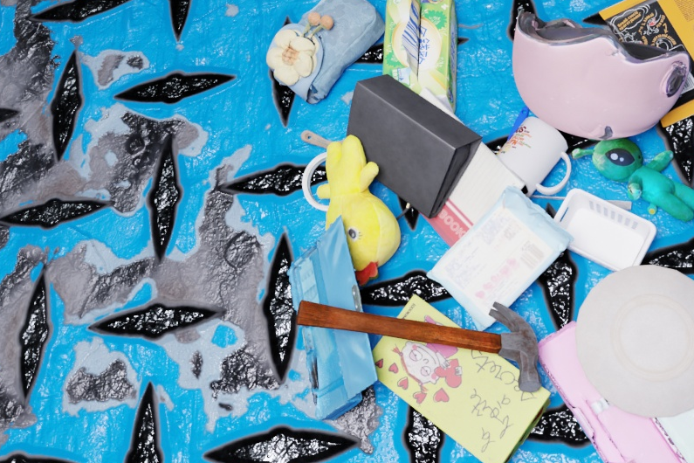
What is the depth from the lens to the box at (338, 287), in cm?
107.0
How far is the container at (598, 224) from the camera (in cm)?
109.1
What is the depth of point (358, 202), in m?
1.09
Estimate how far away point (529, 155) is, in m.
1.10
